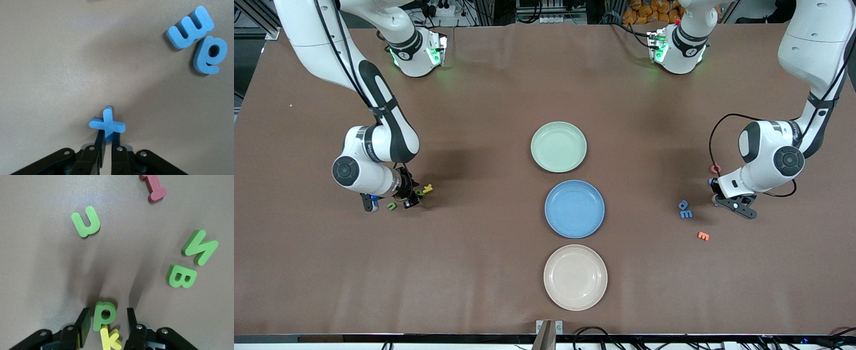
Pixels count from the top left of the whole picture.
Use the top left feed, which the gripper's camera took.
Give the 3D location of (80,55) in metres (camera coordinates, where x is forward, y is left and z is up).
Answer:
(0.142, 0.038, 0.034)

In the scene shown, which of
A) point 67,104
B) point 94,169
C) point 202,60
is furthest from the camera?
point 67,104

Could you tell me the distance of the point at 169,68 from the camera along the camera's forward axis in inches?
5.59

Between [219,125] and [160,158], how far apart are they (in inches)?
3.60

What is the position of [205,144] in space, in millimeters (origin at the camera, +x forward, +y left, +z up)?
(156, -97, -62)

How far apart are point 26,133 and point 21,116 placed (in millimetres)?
20

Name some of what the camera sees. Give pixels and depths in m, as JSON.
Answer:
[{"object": "small blue cross-shaped letter", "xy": [107, 124], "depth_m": 0.146}]

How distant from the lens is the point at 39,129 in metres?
0.160

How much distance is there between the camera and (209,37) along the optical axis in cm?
12.8

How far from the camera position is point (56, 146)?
0.163 metres

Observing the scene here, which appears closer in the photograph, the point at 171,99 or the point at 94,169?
the point at 94,169

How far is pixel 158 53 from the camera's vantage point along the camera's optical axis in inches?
5.49

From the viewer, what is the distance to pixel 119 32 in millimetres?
137

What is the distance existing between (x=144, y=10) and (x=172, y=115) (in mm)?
109

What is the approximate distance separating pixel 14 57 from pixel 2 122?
77 millimetres

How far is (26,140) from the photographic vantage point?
16.3 cm

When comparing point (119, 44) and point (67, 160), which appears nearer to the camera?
point (67, 160)

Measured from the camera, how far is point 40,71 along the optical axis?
0.147 meters
